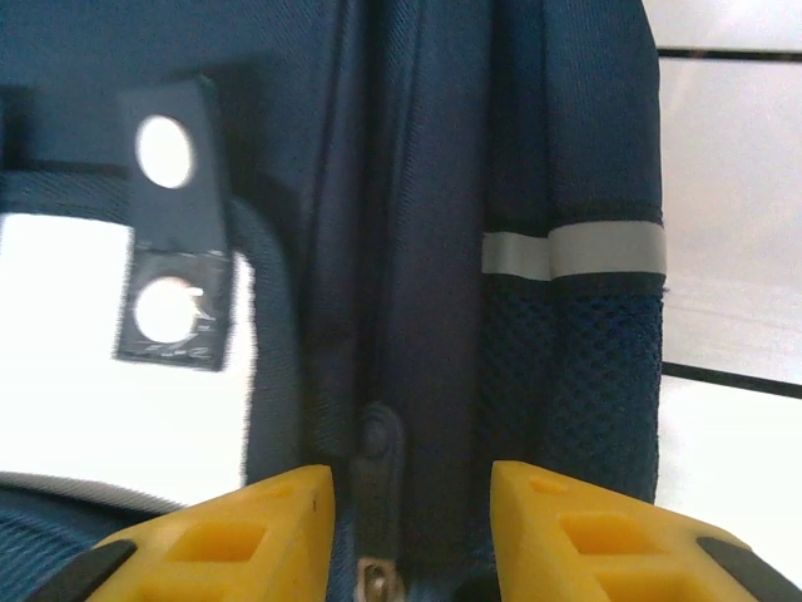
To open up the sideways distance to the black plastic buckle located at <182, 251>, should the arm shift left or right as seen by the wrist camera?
Right
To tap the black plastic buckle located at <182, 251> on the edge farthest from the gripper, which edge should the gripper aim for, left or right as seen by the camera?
Left
